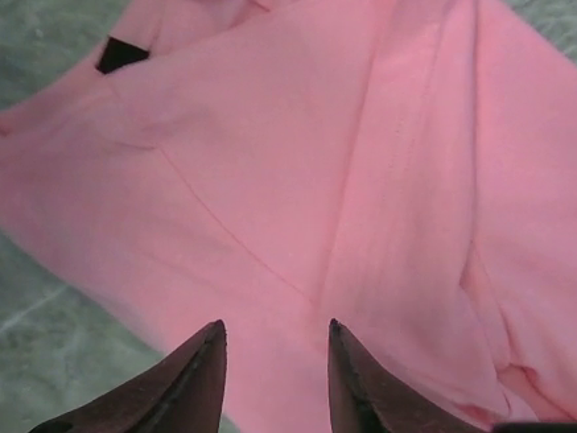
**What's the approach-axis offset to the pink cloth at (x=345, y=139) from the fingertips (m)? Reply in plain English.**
Only counting the approach direction, the pink cloth at (x=345, y=139) is forward of the fingertip plane by 0.100 metres.

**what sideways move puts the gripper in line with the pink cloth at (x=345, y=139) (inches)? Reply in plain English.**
Compared with the fingertips, the pink cloth at (x=345, y=139) sits off to the side by 1.0 inches to the right.

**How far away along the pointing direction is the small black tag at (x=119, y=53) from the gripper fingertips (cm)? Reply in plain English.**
The axial distance from the jaws to the small black tag at (x=119, y=53) is 13.8 centimetres.

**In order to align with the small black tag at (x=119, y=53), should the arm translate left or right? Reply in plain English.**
The small black tag at (x=119, y=53) is positioned to the gripper's left.

